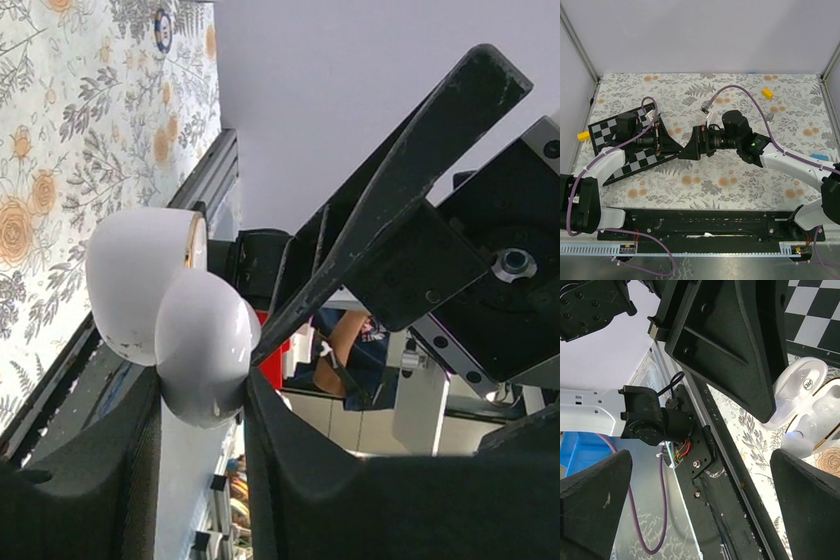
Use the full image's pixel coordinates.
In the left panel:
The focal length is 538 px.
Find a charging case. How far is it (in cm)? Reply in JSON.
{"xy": [176, 312], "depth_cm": 12.0}
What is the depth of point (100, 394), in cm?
47.7
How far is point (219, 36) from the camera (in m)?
0.77
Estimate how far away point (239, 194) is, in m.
0.91
